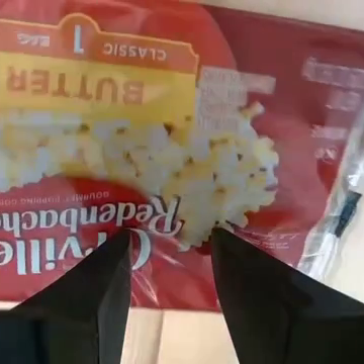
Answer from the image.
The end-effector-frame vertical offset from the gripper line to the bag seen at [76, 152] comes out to 30mm up.
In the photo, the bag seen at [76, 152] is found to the left of the gripper.
